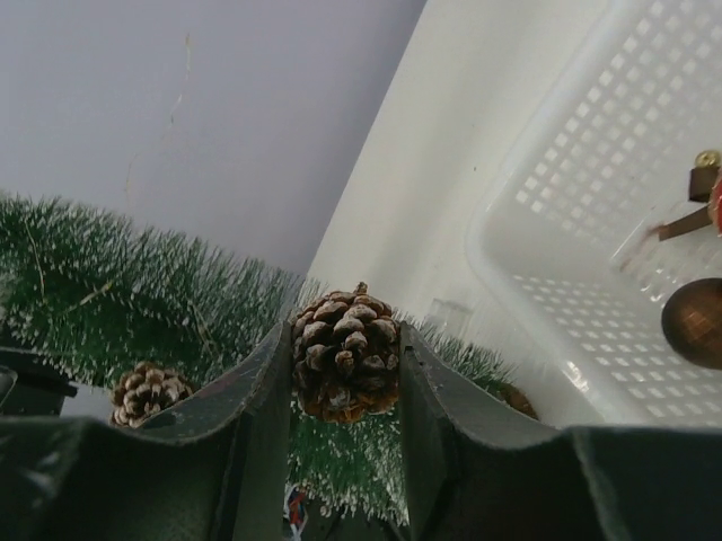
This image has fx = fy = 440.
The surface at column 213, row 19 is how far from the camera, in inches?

24.8 inches

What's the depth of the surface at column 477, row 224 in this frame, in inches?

11.4 inches

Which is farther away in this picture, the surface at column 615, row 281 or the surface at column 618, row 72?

the surface at column 615, row 281

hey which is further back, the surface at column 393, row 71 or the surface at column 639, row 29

the surface at column 393, row 71

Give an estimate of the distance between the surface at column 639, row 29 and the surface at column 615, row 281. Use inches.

6.2 inches

